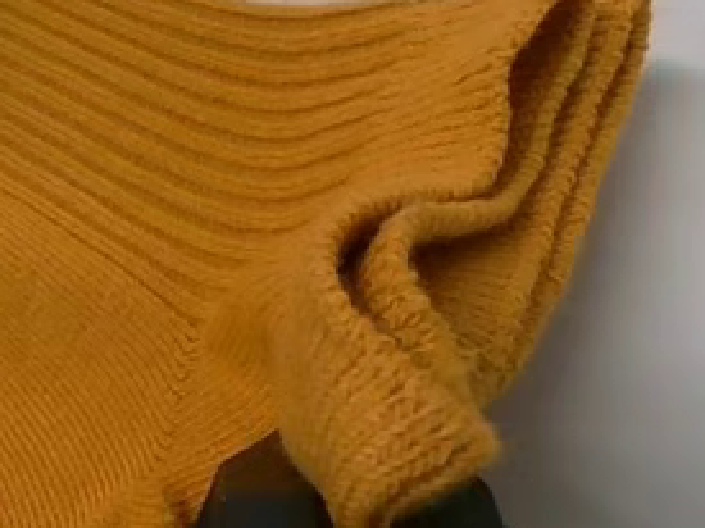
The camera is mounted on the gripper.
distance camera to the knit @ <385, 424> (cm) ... 6.8
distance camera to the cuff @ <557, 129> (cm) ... 10.5
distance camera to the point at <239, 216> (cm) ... 12.1
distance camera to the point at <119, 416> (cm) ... 11.4
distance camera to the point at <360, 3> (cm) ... 12.4
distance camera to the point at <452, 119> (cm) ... 10.4
